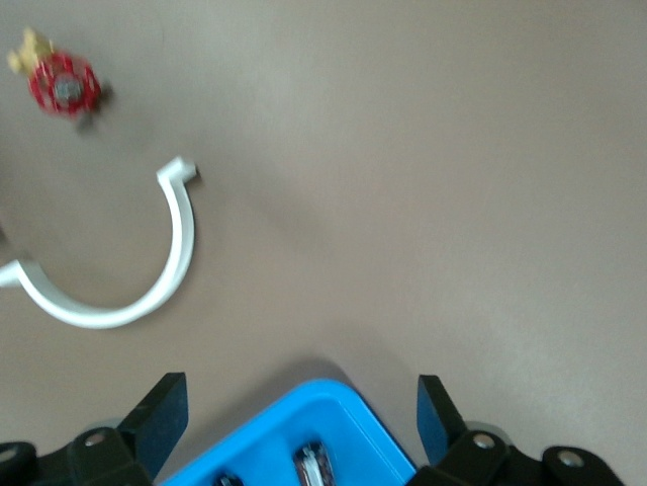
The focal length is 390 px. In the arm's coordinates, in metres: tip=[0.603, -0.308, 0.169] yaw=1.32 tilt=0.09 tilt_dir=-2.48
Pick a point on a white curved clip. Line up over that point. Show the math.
White curved clip: pixel (21, 272)
Where the gripper would land: (329, 312)
Offset right in the picture ≈ -0.264 m
Offset up in the picture ≈ 0.040 m
Picture right, in the arm's axes = (cos(yaw), sin(yaw)) = (cos(1.32), sin(1.32)) = (0.248, 0.969)
Picture up, in the arm's axes = (-sin(yaw), cos(yaw)) = (-0.969, 0.248)
Move = offset right × picture right + offset up × picture up = -0.264 × (0.248, 0.969) + 0.040 × (-0.969, 0.248) = (-0.104, -0.246) m
Target = tip + move = (0.603, -0.308) + (-0.104, -0.246) = (0.499, -0.554) m
Distance to move = √((-0.104)² + (-0.246)²) = 0.267 m
Already lined up (within 0.02 m)? 0.267 ≥ 0.02, so no
